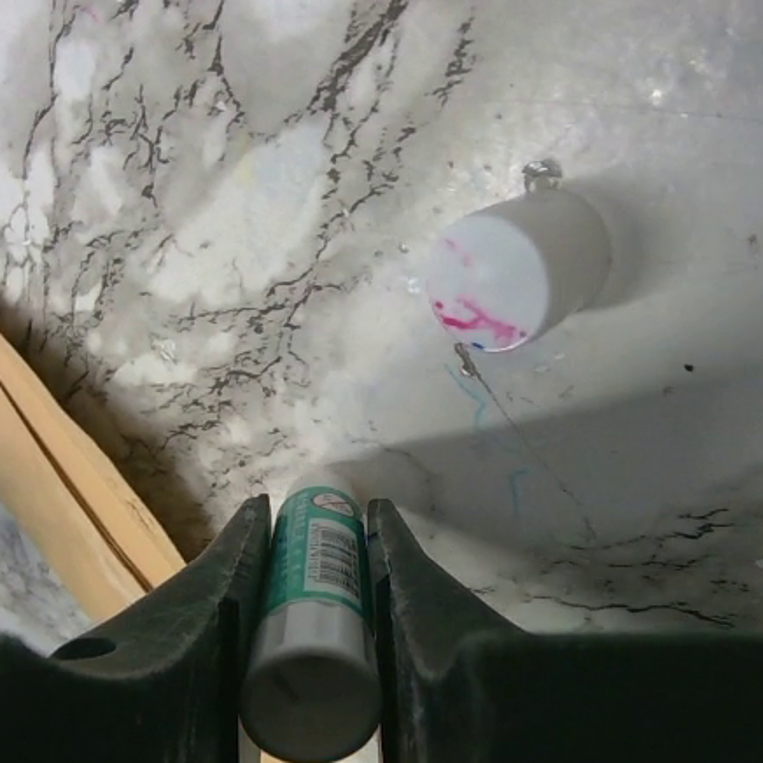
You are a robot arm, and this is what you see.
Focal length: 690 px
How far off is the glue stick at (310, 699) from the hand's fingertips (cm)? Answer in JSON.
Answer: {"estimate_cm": 5.9}
